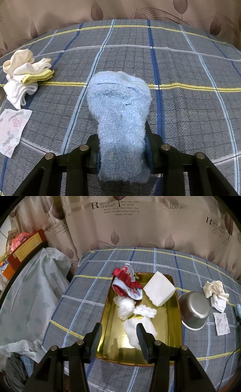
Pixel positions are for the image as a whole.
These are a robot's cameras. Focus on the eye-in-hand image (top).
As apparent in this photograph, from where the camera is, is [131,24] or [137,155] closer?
[137,155]

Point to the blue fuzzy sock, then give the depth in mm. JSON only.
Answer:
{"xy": [119, 110], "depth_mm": 103}

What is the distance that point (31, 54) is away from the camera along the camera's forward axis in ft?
0.602

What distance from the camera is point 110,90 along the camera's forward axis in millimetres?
112

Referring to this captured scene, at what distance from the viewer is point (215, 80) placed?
156 mm

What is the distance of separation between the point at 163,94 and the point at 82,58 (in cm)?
16.5

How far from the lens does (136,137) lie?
8.7cm

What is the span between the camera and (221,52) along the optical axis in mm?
213

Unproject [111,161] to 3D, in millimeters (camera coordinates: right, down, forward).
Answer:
(-6, 44, 74)

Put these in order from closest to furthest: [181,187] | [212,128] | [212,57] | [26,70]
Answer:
[181,187], [212,128], [26,70], [212,57]

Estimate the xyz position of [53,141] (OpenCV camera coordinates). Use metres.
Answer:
(-0.081, 0.052, 0.120)

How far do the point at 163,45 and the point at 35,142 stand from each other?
285 millimetres

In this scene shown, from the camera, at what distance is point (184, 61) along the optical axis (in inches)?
7.49

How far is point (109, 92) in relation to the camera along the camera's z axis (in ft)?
0.366

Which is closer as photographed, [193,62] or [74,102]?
[74,102]

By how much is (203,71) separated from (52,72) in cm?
27.3

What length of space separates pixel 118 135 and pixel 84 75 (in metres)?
0.130

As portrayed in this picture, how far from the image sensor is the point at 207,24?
26.6cm
